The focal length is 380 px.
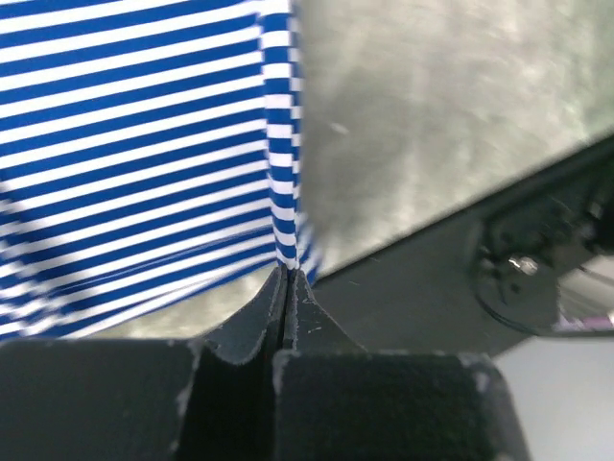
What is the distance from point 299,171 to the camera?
19.7 cm

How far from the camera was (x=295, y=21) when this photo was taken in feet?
0.571

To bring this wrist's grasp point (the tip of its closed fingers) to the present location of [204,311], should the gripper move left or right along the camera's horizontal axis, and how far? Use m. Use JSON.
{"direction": "left", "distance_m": 0.049}

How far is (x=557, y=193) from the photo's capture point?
24.0 centimetres

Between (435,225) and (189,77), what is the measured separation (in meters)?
0.161

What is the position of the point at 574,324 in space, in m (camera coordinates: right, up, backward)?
(0.211, -0.072, -0.292)

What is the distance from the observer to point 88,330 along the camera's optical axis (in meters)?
0.187

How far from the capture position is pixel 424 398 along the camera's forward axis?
0.031 m

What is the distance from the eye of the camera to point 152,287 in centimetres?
18.8

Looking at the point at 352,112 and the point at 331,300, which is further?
the point at 331,300

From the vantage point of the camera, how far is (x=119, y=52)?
15.0cm

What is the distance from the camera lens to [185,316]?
0.204 m

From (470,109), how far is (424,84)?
3.4 cm

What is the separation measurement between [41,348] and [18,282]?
0.168m

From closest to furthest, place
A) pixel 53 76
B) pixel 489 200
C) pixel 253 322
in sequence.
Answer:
pixel 253 322
pixel 53 76
pixel 489 200

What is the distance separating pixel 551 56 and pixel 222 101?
7.66 inches

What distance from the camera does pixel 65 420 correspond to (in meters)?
0.030

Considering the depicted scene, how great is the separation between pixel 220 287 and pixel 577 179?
9.37 inches

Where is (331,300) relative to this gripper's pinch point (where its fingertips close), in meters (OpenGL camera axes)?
(0.021, -0.022, -0.076)

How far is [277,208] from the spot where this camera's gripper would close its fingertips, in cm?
5.2

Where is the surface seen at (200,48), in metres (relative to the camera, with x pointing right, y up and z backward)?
(-0.045, 0.078, -0.159)

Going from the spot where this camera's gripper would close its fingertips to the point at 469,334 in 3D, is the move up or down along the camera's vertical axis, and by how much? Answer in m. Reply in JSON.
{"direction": "down", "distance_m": 0.054}

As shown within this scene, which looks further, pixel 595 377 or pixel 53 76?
pixel 595 377

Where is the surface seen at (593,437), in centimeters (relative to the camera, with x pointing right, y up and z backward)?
(26.1, -18.6, -33.8)

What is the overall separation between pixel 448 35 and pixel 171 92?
0.146 meters

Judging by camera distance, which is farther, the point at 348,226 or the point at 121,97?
the point at 348,226

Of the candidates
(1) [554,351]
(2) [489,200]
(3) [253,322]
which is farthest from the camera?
(1) [554,351]
